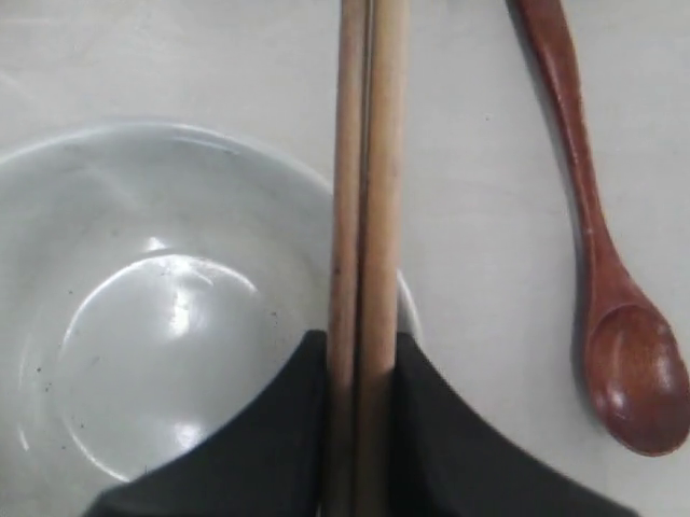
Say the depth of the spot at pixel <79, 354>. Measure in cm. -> About 15.8 cm.
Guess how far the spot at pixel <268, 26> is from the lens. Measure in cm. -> About 17.9 cm.
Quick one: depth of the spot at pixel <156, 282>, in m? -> About 0.164 m.
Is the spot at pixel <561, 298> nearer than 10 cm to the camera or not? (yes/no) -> No.
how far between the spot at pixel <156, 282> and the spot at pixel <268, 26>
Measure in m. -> About 0.092 m.
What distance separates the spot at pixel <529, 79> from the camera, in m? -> About 0.190 m.
